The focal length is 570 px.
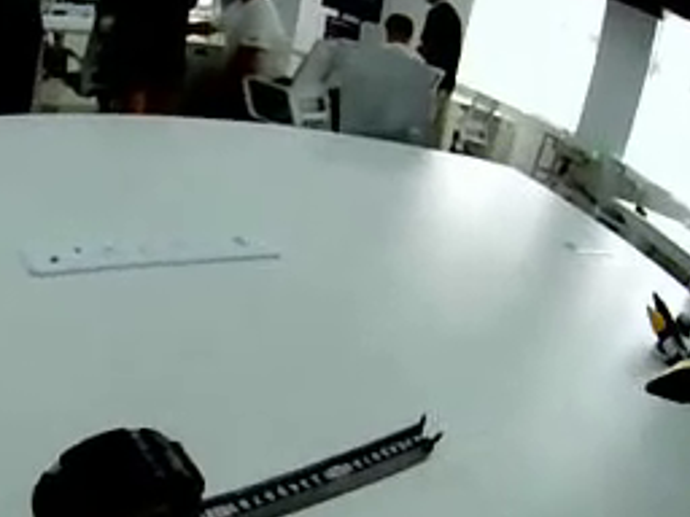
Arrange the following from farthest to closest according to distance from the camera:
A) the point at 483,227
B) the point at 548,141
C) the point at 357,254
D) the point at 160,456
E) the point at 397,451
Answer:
the point at 548,141 → the point at 483,227 → the point at 357,254 → the point at 397,451 → the point at 160,456

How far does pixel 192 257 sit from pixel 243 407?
0.233 m

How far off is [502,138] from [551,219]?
436.4 centimetres

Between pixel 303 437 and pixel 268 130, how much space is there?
3.037 ft

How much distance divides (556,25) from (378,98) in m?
4.338

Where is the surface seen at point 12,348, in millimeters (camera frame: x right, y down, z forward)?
(-246, 65, 371)

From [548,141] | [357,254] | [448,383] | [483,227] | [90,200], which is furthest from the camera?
[548,141]

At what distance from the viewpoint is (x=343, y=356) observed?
20.39 inches

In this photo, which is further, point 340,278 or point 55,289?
point 340,278

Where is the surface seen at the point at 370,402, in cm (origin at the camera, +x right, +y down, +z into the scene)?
(2.4, 11.7, 47.1)

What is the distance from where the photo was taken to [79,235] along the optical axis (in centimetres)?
55.8

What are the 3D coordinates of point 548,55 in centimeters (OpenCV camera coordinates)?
(218.3, -202.2, 529.1)

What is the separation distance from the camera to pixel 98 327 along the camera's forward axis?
1.410 feet

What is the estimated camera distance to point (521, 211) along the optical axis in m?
1.358

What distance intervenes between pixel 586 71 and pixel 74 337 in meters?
5.654

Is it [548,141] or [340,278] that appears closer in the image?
[340,278]

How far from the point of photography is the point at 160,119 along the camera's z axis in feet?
3.514

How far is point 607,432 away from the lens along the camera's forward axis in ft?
1.923

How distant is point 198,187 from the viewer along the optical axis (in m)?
0.785

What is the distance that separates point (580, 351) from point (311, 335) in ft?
1.408

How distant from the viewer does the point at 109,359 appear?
400 millimetres

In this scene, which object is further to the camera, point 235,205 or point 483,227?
point 483,227

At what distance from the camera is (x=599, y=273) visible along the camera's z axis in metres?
1.158
